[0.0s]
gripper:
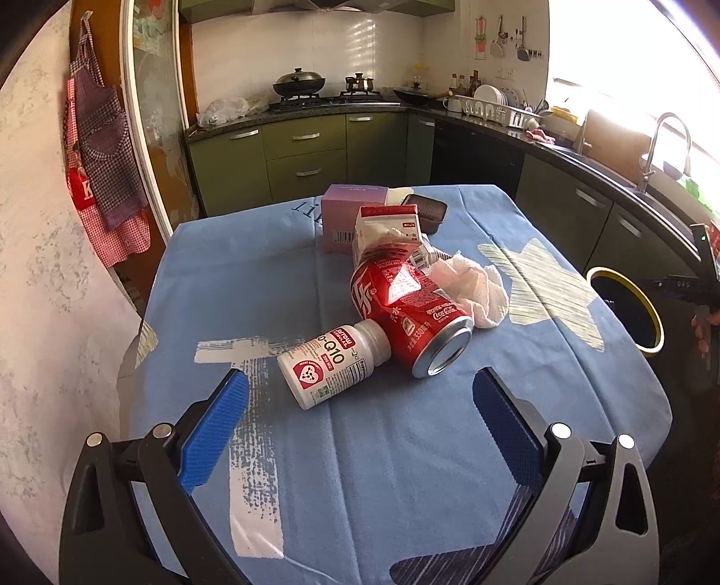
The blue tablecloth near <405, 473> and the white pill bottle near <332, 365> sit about 98 millimetres from each other.
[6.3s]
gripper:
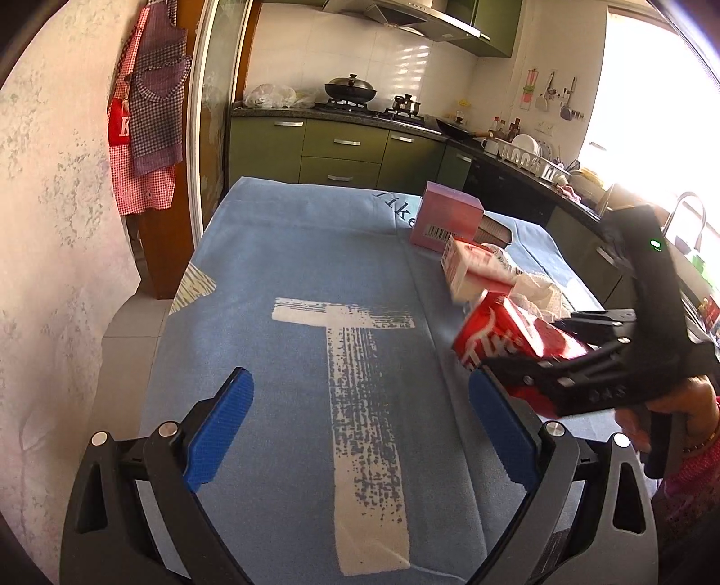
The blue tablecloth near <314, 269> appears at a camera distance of 268 millimetres.
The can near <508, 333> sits 158 millimetres from the camera.
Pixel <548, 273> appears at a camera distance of 385 millimetres.
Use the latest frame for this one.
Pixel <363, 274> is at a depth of 276 millimetres.
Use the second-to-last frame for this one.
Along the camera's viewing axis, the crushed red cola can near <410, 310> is 210 millimetres out.
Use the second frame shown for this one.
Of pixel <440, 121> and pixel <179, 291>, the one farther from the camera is pixel <440, 121>.
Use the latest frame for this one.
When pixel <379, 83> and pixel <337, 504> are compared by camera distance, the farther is pixel <379, 83>.
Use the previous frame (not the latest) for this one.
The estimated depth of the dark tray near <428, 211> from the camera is 391 millimetres.
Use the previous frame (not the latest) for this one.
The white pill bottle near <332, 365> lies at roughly 192 millimetres from the camera.
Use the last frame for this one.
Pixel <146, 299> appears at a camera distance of 1042 millimetres.
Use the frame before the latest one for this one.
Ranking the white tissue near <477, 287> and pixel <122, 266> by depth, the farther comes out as pixel <122, 266>.
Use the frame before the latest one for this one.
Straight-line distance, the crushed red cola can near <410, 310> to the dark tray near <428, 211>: 236 millimetres.
